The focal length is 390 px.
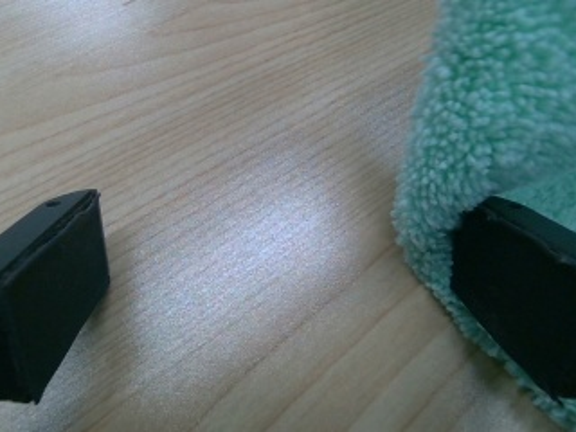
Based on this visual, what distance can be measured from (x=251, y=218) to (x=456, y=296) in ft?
0.176

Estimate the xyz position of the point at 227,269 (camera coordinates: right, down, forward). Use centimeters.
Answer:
(-1.6, 1.4, 9.9)

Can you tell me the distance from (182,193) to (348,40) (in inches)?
3.13

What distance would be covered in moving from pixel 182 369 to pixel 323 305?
0.120 ft

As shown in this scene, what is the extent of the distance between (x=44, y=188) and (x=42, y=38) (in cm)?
5.9

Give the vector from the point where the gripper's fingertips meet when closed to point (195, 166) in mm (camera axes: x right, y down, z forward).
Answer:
(-21, -10, 2)

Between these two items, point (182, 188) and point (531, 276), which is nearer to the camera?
point (531, 276)

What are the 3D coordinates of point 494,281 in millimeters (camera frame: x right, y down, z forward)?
(39, 13, 78)

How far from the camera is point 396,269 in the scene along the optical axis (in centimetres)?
10.4

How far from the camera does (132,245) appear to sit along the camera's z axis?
0.098 metres

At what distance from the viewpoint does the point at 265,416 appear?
8.6cm

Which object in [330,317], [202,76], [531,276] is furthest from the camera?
[202,76]

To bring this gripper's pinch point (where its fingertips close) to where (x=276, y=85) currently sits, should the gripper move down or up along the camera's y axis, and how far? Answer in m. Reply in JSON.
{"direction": "up", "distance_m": 0.037}

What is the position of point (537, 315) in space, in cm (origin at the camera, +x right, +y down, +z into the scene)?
(4.1, 1.7, 6.9)

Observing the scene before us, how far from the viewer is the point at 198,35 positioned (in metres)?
0.131

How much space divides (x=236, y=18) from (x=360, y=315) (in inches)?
4.24

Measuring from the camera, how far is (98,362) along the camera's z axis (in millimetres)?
86

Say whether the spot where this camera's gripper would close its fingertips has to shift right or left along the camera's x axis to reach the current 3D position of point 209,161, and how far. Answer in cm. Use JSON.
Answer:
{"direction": "left", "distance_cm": 1.7}

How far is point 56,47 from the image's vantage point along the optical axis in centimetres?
12.3

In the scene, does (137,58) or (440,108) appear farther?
(137,58)

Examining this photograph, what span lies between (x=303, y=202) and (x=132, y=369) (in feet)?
0.197

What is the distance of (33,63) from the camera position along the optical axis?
120 mm

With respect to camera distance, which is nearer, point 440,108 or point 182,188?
point 440,108

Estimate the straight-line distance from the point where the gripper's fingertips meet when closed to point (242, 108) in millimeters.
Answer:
32

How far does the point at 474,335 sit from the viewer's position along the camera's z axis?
0.098 meters

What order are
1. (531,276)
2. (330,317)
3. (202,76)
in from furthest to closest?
(202,76)
(330,317)
(531,276)

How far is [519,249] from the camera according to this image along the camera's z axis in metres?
0.072
